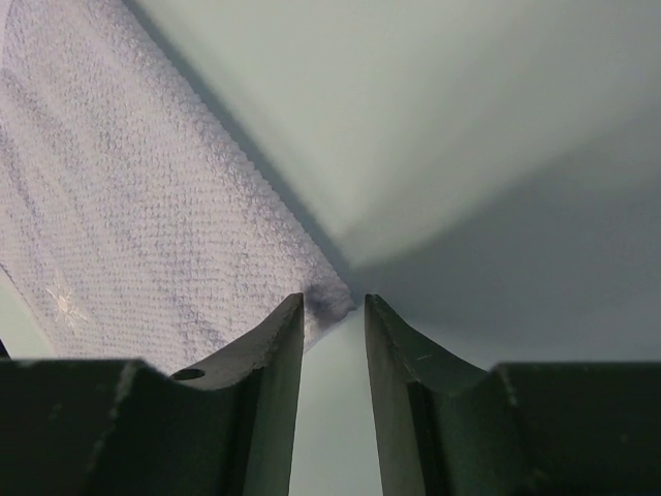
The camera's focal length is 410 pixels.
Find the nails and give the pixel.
No nails in this image
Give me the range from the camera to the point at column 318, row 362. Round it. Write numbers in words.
Seventeen centimetres
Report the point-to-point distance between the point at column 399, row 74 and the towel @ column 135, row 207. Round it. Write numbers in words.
Fifteen centimetres
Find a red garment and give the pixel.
Not in frame
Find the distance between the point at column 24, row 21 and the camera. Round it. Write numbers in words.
Twenty-one centimetres
